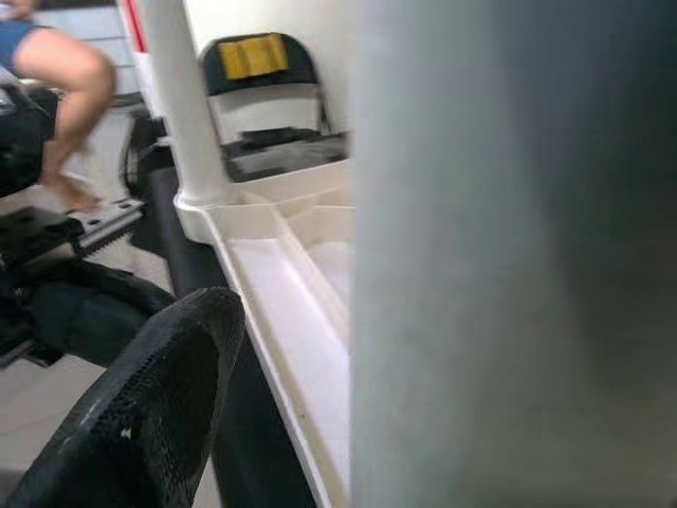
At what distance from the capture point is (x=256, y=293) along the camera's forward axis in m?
0.285

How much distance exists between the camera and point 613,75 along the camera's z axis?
66 mm

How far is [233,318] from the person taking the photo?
0.093 m

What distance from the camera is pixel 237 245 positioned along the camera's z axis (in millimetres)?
336

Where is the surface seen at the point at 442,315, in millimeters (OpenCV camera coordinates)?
(15, 9, 60)

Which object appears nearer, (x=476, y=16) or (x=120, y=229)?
(x=476, y=16)

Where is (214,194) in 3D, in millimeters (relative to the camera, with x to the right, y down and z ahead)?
(-103, -45, 353)

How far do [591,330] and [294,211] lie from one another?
318mm

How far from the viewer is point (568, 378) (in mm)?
54

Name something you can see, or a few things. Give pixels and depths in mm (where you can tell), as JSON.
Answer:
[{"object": "leg", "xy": [509, 255], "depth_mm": 53}, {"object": "dark chair", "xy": [259, 64]}]

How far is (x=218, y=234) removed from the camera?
337 millimetres

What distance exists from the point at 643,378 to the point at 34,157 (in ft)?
0.692

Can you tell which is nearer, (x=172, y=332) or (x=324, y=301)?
(x=172, y=332)

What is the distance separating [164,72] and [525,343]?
34.0 centimetres

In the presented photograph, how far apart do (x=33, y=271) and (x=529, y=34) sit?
0.191 m

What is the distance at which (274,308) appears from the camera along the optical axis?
0.893 feet

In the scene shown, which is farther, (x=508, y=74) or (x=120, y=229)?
(x=120, y=229)

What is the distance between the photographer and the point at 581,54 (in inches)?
2.63
